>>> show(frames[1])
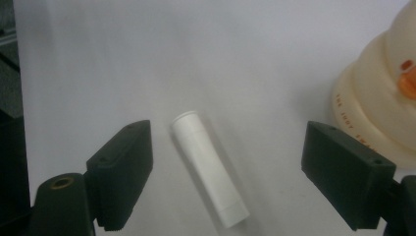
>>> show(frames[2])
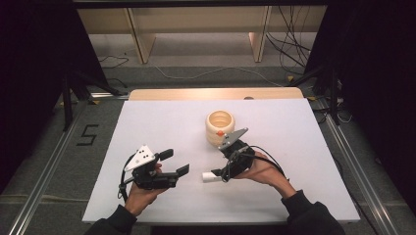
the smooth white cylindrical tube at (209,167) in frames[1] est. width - 2 cm
